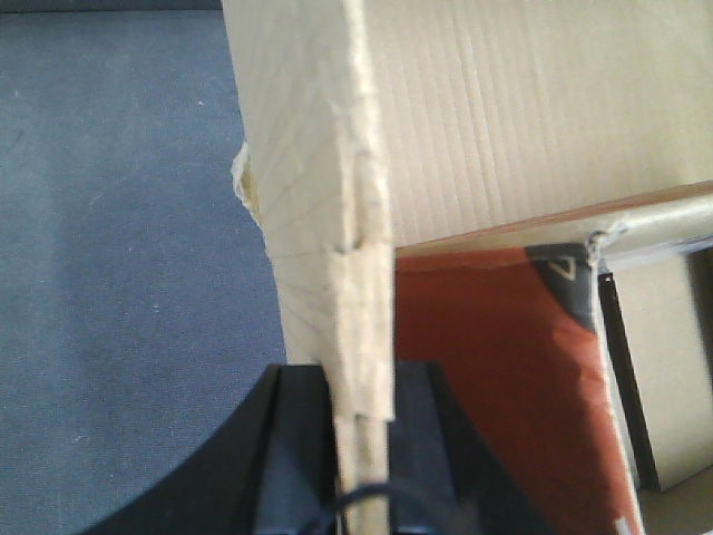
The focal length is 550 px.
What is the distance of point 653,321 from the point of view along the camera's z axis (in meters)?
0.31

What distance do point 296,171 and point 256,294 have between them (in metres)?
0.41

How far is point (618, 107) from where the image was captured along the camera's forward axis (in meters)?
0.32

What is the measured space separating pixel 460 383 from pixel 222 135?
485 mm

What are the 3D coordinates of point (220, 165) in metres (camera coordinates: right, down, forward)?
(-0.138, -0.087, 0.617)

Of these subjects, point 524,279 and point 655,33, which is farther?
point 655,33

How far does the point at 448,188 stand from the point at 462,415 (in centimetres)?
21.0

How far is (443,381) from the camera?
3.72 inches

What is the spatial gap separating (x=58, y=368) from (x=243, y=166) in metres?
0.40

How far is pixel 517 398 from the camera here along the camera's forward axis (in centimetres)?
14.4

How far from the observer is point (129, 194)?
58.6cm

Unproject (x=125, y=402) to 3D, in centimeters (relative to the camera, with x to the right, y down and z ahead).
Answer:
(-19.7, 14.4, 49.9)

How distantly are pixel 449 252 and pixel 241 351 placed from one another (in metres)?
0.41

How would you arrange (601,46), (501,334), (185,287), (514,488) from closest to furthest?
(514,488)
(501,334)
(601,46)
(185,287)

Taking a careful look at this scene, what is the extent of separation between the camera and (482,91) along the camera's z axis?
29.5 cm

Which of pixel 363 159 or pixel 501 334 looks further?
pixel 501 334

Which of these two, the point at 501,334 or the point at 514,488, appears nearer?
the point at 514,488

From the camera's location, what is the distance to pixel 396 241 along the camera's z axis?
0.27 metres

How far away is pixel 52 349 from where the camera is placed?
0.50 metres

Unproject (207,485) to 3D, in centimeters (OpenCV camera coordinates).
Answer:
(-1.7, 3.1, 7.1)

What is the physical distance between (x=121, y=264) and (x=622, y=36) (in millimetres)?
461

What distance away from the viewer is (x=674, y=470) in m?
0.30

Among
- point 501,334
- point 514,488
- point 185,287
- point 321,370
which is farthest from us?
point 185,287
